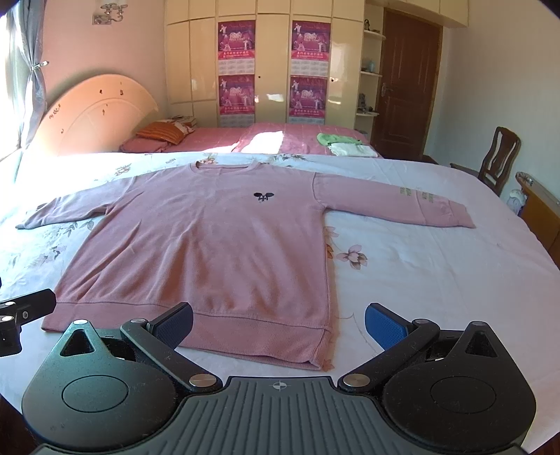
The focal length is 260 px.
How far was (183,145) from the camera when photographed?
71.78 inches

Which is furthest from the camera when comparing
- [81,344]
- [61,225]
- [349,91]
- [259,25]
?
[349,91]

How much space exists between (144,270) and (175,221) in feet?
0.432

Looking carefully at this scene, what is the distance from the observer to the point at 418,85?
2529mm

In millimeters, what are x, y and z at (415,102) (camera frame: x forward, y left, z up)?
(2674, -1701, 1783)

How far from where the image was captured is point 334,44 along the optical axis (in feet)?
6.642

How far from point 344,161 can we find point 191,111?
244.5 centimetres

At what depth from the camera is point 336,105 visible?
8.007 feet

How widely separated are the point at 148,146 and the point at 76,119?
0.638 meters

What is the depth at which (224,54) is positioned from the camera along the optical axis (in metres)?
2.110

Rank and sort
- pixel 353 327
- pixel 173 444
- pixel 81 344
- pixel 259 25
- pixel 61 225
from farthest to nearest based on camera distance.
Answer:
1. pixel 259 25
2. pixel 61 225
3. pixel 353 327
4. pixel 81 344
5. pixel 173 444

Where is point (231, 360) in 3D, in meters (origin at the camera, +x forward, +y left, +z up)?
(0.281, 0.059, -0.138)

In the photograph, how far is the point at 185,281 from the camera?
0.358 m

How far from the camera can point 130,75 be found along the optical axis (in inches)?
64.45

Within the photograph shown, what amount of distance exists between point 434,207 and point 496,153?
7.363 feet

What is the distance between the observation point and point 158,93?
2152 mm

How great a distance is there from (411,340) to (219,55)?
289.0 centimetres

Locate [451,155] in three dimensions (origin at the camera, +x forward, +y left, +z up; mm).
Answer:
(2601, -2077, 1067)

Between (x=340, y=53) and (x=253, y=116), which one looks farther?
(x=253, y=116)

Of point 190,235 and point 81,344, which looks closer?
point 81,344

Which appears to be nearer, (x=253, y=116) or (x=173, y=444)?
(x=173, y=444)

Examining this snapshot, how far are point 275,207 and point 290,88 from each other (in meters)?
2.382

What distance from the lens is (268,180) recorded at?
1.979 feet
